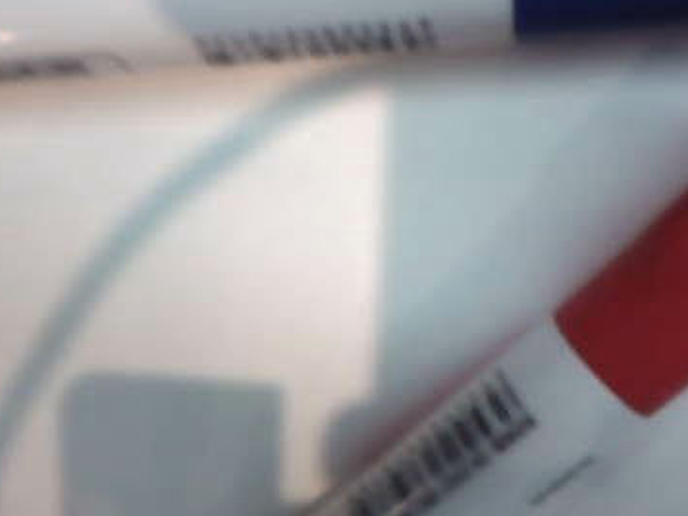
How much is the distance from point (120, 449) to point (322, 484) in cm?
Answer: 2.7
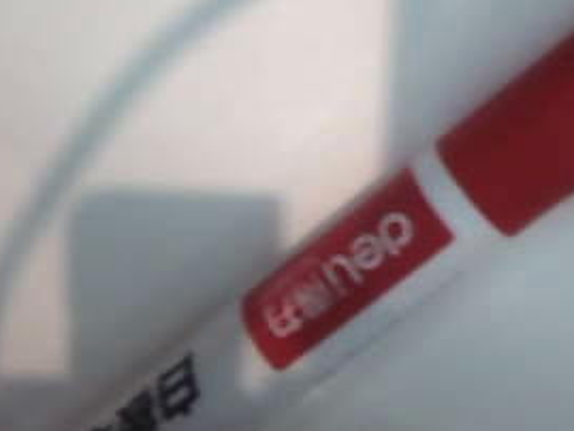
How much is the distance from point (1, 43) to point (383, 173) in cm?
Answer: 5.4
